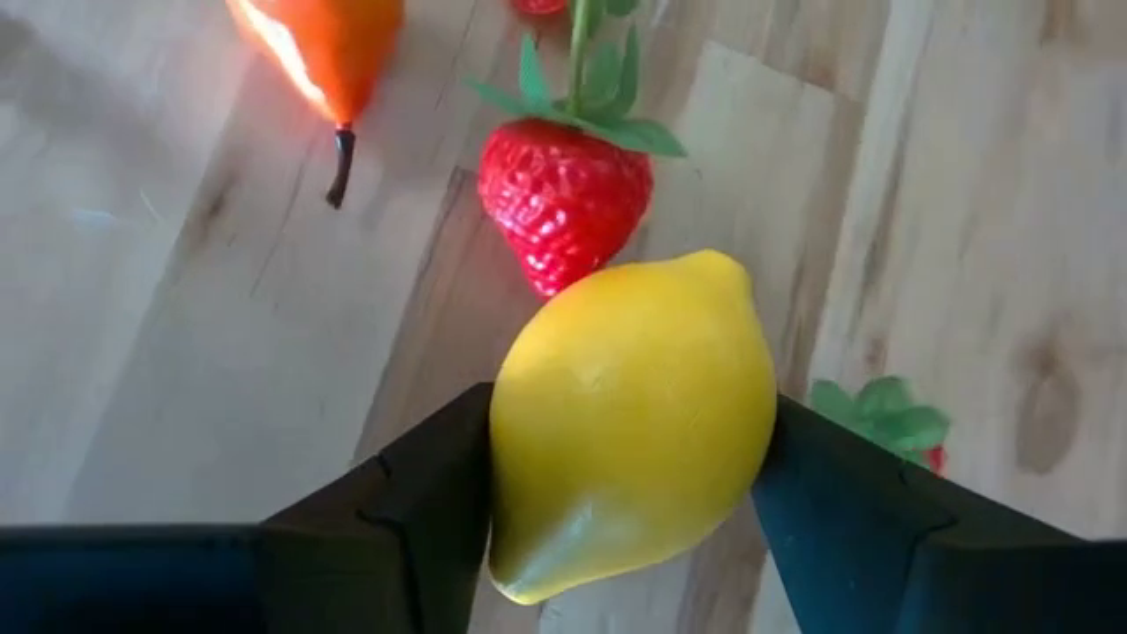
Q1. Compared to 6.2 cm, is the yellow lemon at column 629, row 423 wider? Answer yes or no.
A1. no

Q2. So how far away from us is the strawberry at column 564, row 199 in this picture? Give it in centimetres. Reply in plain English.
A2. Roughly 9.5 cm.

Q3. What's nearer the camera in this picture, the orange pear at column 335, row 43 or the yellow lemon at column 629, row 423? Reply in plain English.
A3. The yellow lemon is closest.

